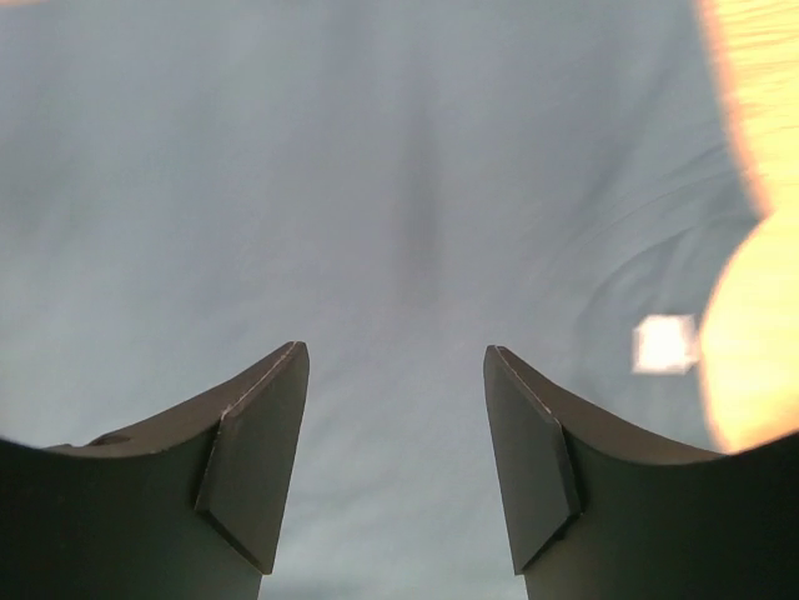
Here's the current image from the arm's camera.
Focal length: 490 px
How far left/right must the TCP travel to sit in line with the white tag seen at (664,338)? I'd say 5.9 in right.
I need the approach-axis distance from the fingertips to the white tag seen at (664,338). Approximately 3.0 in.
